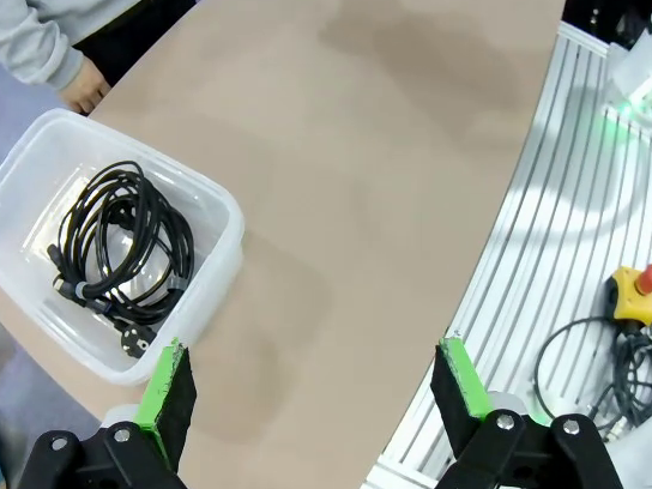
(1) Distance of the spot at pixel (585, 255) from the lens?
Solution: The depth is 63.2 centimetres.
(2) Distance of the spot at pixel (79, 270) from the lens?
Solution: The depth is 45.6 centimetres.
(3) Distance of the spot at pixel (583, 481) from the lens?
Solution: The depth is 7.2 centimetres.
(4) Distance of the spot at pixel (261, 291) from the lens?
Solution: The depth is 47.9 centimetres.
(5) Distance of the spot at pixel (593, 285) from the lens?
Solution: The depth is 61.3 centimetres.
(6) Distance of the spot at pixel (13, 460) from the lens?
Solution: The depth is 118.9 centimetres.
